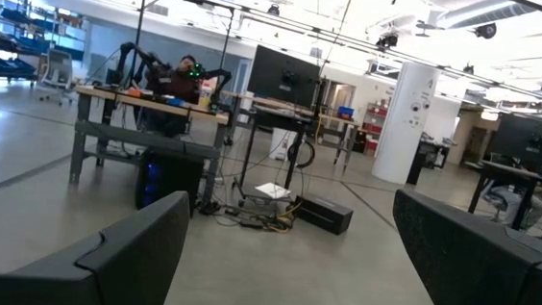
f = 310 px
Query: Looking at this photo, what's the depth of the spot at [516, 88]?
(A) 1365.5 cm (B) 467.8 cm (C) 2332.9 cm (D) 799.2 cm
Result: (B)
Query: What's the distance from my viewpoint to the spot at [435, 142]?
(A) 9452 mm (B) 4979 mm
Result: (B)
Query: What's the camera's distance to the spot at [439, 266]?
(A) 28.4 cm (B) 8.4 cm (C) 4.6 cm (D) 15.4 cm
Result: (B)
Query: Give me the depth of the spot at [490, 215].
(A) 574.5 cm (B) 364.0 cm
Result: (B)
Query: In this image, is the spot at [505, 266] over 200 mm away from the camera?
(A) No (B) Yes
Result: (A)
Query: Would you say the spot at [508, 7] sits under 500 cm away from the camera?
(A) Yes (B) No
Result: (A)
